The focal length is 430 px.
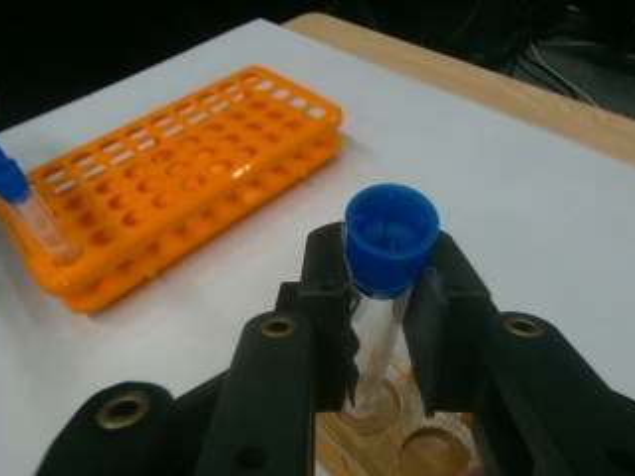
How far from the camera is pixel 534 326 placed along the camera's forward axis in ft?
0.228

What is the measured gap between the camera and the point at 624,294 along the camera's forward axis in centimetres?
26.2

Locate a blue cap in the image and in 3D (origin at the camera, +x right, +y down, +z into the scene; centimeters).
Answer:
[391, 238], at (1.5, 0.0, 8.6)

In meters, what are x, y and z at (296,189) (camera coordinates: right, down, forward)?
(-0.017, -0.040, 0.357)

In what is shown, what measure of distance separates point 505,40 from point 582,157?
4.705 feet

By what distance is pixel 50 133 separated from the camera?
451 millimetres

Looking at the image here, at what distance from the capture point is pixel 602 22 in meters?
1.498

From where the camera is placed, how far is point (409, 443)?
0.144 metres

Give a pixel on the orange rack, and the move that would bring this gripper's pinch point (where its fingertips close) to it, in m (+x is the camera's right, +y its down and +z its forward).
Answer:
(181, 167), offset (-0.112, -0.058, 0.208)

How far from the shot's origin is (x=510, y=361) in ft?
0.202

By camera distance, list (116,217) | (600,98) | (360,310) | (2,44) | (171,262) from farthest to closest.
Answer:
(600,98), (2,44), (171,262), (116,217), (360,310)

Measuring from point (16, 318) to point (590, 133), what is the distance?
49.9cm

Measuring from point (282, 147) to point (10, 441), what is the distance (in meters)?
0.242

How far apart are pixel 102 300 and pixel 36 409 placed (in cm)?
7.0

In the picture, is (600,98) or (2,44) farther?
(600,98)

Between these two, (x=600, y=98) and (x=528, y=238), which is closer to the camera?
(x=528, y=238)

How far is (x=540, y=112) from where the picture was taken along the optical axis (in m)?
0.429

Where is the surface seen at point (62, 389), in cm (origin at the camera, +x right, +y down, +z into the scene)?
(-15.2, 9.1, 26.1)

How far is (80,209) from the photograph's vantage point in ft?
0.966
